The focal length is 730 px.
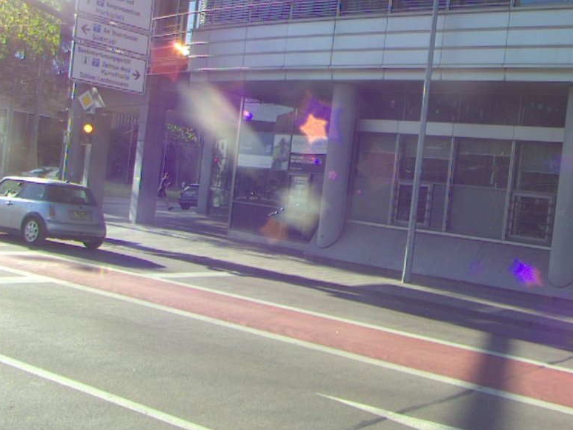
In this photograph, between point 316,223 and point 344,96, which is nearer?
point 344,96

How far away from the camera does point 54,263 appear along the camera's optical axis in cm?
1344

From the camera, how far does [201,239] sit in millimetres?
21371

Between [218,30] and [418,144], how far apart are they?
7.75 meters

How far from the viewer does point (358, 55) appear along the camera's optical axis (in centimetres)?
1697

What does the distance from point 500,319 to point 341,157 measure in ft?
22.7

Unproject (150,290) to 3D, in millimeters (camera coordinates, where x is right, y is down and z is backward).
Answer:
(-1996, 1086, -11409)

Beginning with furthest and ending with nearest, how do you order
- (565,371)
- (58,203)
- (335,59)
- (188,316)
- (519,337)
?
(335,59) > (58,203) > (519,337) > (188,316) > (565,371)

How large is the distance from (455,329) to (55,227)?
9040 mm

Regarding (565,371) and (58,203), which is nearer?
(565,371)

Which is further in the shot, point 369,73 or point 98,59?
point 98,59

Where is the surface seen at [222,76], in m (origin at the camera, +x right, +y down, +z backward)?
(-1.68, -3.64, -20.40)

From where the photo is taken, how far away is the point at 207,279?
13.7 metres

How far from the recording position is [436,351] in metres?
8.77

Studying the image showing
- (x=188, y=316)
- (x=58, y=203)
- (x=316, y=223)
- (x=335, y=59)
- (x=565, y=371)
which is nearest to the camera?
(x=565, y=371)

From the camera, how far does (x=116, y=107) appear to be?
28.0 metres

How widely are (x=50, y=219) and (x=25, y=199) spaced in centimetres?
107

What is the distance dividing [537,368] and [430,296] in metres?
5.32

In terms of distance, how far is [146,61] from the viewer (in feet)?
71.2

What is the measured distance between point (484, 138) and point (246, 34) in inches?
284

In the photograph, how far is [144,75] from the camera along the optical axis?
21.7 m

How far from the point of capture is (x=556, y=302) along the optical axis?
14.0 metres

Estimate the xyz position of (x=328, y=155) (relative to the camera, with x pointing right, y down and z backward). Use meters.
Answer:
(1.05, -1.40, -18.01)
